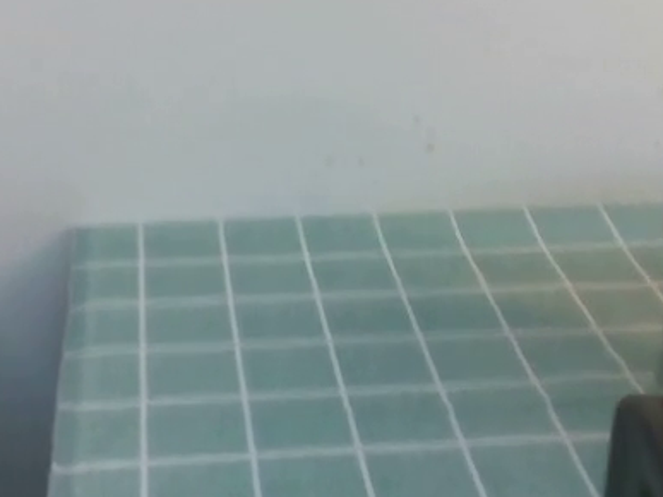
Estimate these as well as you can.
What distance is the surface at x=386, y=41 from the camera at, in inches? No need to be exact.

Maybe 24 in.

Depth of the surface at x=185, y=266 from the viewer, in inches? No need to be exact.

Somewhere near 24 in.

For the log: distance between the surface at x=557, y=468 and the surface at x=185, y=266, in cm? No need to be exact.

Somewhere around 24 cm.

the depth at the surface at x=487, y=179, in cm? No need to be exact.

The depth is 67 cm.

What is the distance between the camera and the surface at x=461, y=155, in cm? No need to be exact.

Roughly 66 cm from the viewpoint.

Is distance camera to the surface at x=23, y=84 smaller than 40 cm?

Nope.

